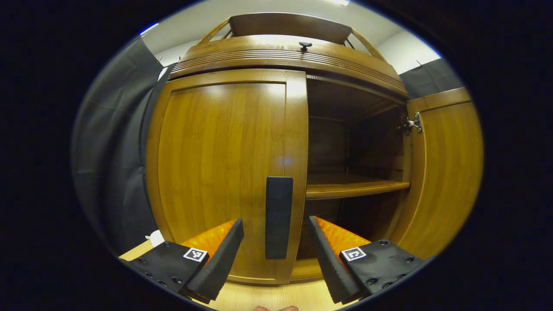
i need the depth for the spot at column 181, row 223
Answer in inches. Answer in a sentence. From the lens, the spot at column 181, row 223 is about 7.0 in away.
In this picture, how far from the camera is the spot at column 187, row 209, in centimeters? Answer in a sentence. The spot at column 187, row 209 appears at a camera distance of 17.9 cm.
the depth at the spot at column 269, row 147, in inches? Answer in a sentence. The distance between the lens and the spot at column 269, row 147 is 7.3 in.
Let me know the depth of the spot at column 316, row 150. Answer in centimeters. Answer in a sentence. From the viewpoint of this photo, the spot at column 316, row 150 is 52.8 cm away.
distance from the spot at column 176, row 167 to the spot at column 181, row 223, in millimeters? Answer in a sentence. The actual distance between the spot at column 176, row 167 and the spot at column 181, row 223 is close to 118 mm.
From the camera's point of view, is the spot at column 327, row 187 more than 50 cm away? No
